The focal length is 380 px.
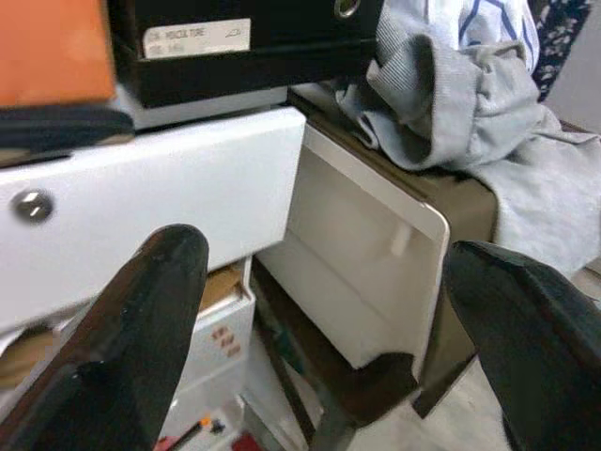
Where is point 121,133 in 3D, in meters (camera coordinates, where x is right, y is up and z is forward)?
(-0.123, 0.064, 0.254)

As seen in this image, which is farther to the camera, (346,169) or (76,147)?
(346,169)

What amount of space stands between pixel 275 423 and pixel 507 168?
675mm

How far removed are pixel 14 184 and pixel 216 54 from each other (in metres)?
0.145

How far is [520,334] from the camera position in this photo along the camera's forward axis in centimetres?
7.1

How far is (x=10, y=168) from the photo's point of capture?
226 millimetres

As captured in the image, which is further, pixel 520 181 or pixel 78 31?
pixel 520 181

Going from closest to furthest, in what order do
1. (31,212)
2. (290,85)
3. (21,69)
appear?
1. (21,69)
2. (31,212)
3. (290,85)

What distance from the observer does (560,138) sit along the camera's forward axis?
39.6 cm

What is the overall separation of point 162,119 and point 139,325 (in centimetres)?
24.4

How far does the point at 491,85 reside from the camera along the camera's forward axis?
293mm

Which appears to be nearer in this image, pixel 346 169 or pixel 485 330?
pixel 485 330

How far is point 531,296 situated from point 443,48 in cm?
25.6

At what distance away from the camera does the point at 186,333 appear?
8.9 centimetres

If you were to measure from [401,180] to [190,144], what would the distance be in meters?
0.168

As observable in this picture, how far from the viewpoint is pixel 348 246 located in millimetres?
384

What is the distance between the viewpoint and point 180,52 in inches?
9.14

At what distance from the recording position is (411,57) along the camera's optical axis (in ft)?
0.941

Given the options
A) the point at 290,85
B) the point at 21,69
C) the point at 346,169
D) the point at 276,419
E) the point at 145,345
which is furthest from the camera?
the point at 276,419

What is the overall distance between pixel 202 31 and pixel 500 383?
240 mm

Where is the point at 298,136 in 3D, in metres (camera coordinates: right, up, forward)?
(-0.007, 0.083, 0.340)

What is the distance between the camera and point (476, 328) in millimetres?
87

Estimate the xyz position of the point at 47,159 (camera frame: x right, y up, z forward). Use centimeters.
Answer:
(-16.1, 4.4, 23.6)
